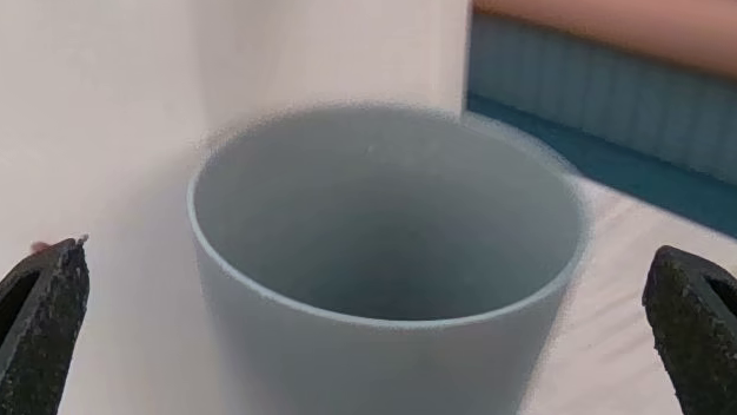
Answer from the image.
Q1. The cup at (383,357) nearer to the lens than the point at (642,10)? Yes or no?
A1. Yes

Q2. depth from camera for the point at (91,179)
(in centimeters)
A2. 17.5 centimeters

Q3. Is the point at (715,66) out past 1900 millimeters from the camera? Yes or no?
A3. No

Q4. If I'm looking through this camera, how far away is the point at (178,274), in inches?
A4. 7.5 inches

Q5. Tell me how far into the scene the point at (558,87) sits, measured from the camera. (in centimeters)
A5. 130.5 centimeters

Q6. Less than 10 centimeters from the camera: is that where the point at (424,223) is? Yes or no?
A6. No

